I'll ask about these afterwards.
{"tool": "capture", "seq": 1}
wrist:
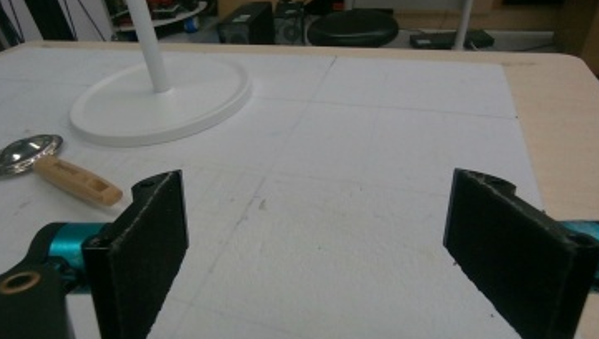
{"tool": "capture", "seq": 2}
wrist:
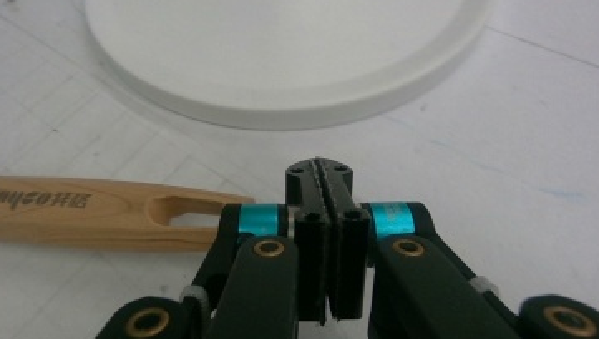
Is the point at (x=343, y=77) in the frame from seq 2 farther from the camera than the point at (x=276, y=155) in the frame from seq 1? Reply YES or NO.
NO
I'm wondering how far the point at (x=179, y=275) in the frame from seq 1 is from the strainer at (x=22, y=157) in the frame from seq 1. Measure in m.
approx. 0.231 m
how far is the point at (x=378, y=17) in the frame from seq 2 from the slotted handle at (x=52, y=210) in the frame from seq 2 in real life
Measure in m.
approx. 0.149 m
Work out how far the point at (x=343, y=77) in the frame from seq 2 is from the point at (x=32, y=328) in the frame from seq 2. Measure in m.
approx. 0.139 m
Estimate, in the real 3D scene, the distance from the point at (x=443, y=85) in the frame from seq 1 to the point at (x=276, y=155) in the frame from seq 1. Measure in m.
approx. 0.210 m
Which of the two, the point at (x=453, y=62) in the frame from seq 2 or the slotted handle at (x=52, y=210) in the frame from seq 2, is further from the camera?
the point at (x=453, y=62) in the frame from seq 2
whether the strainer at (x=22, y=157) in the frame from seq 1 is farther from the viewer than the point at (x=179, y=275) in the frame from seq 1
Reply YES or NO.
YES
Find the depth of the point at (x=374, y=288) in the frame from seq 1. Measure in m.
approx. 0.206 m
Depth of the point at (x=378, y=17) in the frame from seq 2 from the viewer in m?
approx. 0.163 m
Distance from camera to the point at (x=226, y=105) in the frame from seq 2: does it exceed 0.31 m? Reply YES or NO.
NO
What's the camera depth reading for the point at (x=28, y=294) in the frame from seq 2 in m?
approx. 0.112 m
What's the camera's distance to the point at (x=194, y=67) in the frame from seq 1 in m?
approx. 0.469 m
